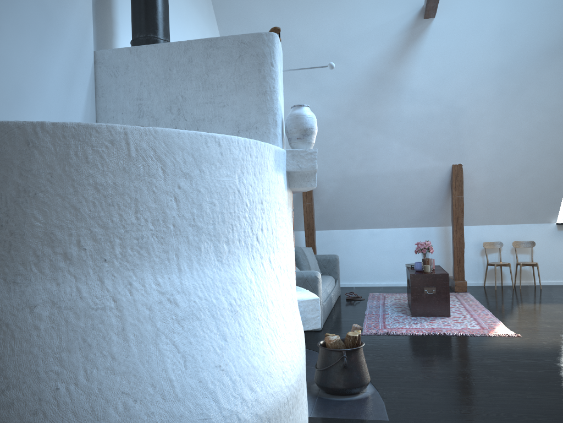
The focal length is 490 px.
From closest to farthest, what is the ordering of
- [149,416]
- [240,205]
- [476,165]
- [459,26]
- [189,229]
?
[149,416]
[189,229]
[240,205]
[459,26]
[476,165]

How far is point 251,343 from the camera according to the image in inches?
84.0

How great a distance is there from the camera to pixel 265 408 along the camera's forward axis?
197 centimetres

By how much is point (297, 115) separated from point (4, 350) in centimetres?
197

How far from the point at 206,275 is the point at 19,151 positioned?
0.89 metres

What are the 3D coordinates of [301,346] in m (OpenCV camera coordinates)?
(0.11, 0.75, 2.70)

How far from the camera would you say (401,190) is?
7.49 metres

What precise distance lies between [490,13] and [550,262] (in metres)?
3.98

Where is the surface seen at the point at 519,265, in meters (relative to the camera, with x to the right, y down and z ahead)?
(3.71, 0.85, 7.61)

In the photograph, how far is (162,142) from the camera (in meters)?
2.09

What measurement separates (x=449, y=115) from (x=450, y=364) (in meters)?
3.85

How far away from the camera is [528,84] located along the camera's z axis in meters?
6.16

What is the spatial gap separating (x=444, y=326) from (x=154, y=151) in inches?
156

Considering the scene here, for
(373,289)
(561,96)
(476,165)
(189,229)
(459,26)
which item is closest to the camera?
(189,229)

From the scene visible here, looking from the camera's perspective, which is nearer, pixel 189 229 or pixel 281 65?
pixel 189 229

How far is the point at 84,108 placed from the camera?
3018 millimetres

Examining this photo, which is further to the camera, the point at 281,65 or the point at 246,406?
the point at 281,65

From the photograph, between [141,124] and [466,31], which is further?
[466,31]

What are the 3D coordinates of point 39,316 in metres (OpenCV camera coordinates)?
(-0.89, 0.38, 1.79)

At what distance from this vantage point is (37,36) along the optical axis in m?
2.62

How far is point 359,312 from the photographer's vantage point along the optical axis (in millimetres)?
5948

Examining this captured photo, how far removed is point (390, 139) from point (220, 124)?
4431 millimetres

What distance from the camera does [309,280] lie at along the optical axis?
199 inches
